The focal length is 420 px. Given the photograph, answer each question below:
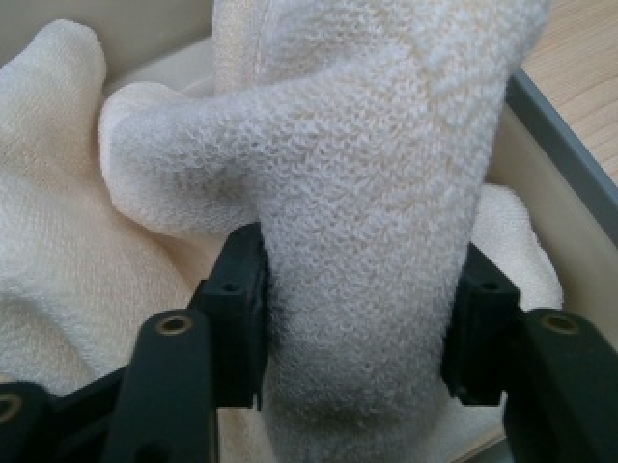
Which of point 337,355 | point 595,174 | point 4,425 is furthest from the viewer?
point 595,174

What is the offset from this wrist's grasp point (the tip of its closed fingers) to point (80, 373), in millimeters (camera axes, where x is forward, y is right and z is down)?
(7, -74, 34)

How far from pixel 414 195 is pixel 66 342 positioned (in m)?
0.106

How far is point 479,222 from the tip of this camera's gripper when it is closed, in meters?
0.059

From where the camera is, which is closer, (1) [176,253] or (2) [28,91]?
(1) [176,253]

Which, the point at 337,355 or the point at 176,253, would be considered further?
the point at 176,253

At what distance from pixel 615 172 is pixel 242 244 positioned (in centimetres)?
23.8

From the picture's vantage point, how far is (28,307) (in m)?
0.109

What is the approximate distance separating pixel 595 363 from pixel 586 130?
0.230 meters

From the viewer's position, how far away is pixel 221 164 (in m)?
0.079

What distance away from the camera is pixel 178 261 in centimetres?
12.8

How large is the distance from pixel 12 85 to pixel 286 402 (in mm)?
157

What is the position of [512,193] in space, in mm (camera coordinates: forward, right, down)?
(166, 80, -15)

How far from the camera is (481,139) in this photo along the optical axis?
2.69 inches

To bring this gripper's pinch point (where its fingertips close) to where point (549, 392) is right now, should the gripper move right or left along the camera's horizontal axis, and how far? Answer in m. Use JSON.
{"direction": "right", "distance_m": 0.026}

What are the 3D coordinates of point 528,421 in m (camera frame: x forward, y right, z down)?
(0.067, 0.035, 0.030)

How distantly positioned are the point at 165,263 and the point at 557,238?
0.145 m

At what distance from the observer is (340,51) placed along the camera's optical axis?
0.232 feet

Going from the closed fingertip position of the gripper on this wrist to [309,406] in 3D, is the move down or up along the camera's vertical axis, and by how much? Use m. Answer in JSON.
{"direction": "down", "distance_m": 0.027}

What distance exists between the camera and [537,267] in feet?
0.525

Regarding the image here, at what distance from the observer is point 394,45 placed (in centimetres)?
6.5

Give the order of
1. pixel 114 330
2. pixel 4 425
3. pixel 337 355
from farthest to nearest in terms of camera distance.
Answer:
pixel 114 330 → pixel 337 355 → pixel 4 425

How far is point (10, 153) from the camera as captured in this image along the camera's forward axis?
0.136 meters

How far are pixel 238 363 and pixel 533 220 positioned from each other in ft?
0.466

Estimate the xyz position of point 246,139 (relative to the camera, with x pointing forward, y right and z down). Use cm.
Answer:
(7.3, -1.1, -1.6)

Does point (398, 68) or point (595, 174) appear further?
point (595, 174)

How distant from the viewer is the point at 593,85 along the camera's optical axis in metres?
0.251
